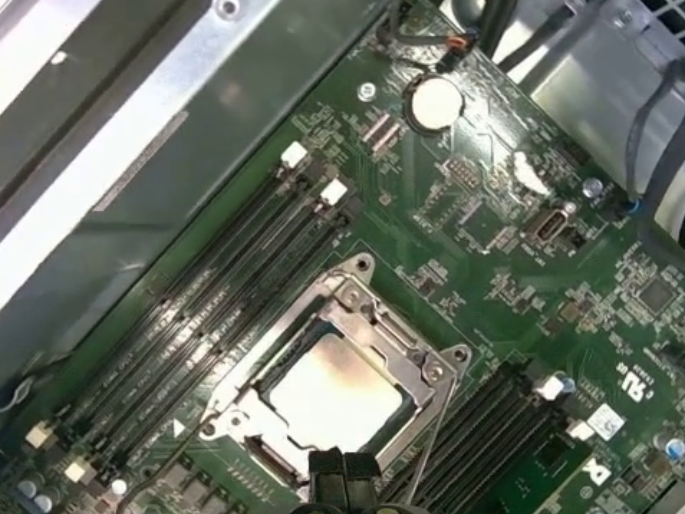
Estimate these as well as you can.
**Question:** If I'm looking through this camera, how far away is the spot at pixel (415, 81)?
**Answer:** 22.8 centimeters.

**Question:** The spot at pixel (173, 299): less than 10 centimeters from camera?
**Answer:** Nope.

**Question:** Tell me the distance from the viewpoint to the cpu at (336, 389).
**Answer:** 23.2 centimeters.

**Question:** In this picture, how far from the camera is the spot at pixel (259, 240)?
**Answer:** 23.2 centimeters.

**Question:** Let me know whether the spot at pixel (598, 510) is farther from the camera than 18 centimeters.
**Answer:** Yep.

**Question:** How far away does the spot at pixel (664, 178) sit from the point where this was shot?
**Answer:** 20.0 centimeters.

